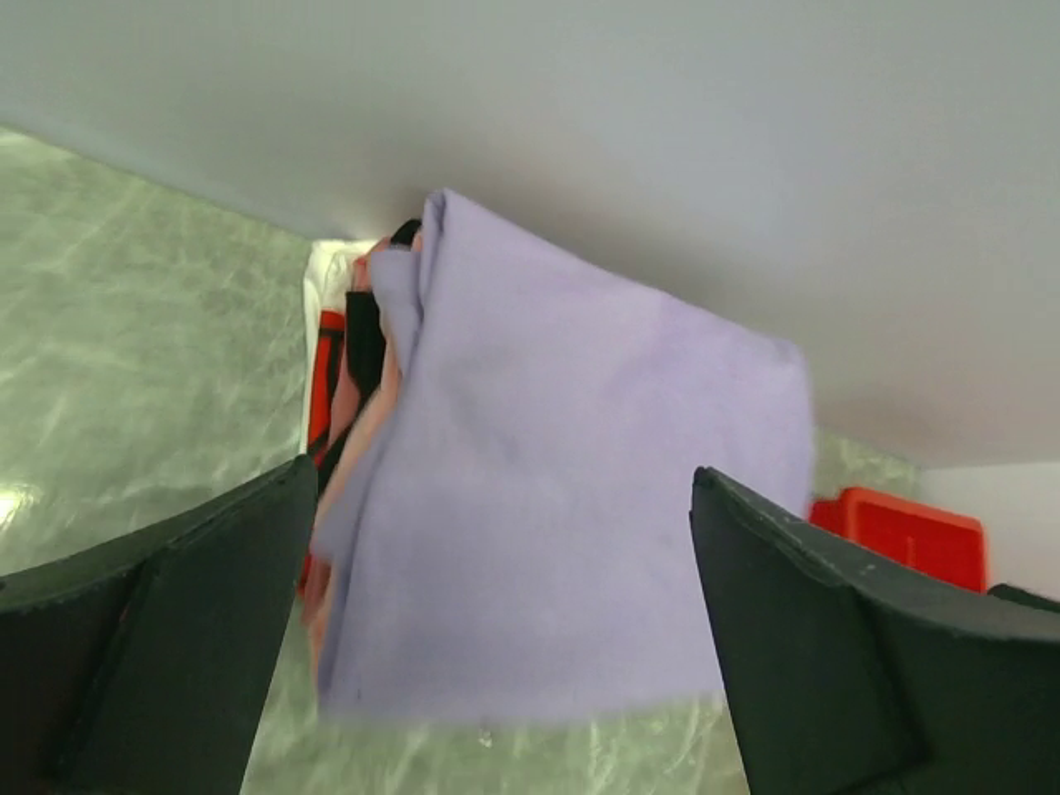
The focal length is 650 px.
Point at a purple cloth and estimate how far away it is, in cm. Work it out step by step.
Position in the image: (505, 539)
Endpoints: (520, 719), (612, 275)
Size in the image = √((612 − 520)² + (719 − 275)²) = 453 px
Real size ≈ 22.1 cm
Distance from the camera = focal length × real size ÷ size in the image = 650 × 22.1 ÷ 453 = 31.7 cm
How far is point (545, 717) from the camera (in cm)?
30.3
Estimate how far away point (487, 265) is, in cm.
28.1
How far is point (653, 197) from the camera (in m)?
0.335
